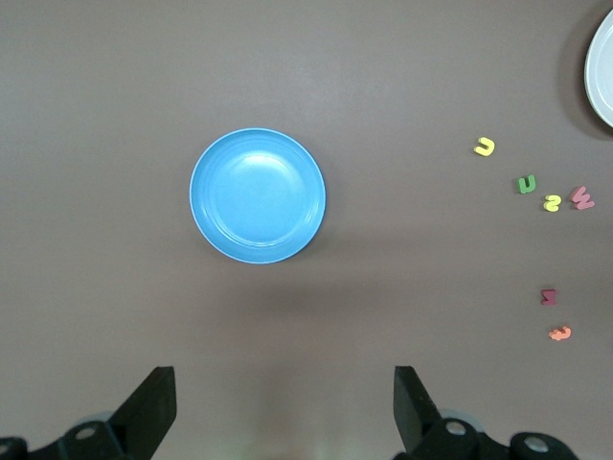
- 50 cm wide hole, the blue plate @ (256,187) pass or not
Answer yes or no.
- Yes.
